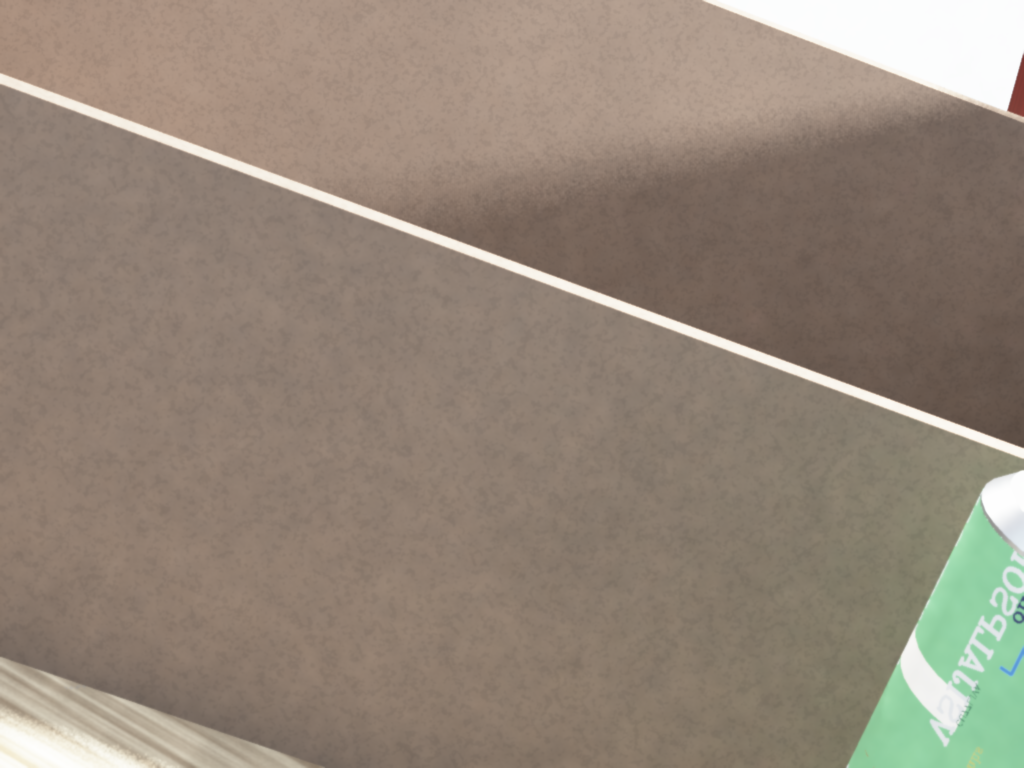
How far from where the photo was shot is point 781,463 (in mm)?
724

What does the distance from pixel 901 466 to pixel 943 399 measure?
275 mm

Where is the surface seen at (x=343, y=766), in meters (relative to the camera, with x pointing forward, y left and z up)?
(0.752, 0.036, -0.081)

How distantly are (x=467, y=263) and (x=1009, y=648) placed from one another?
0.14 metres

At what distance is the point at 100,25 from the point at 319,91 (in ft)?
0.20

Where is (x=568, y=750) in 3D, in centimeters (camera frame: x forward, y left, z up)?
(75.0, -1.2, -7.8)

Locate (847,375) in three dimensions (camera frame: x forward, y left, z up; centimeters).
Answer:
(99.3, -9.4, 0.2)

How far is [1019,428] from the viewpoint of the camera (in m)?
1.00

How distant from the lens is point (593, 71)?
95.8cm

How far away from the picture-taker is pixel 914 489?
28.61 inches

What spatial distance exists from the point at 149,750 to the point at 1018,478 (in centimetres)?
19.0

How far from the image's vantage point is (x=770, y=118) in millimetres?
963

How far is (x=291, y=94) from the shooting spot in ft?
3.15

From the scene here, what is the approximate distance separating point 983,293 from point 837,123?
0.07m

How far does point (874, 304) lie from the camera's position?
3.231 feet

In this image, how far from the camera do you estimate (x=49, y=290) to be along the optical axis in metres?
0.71

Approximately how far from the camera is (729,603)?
0.74 metres
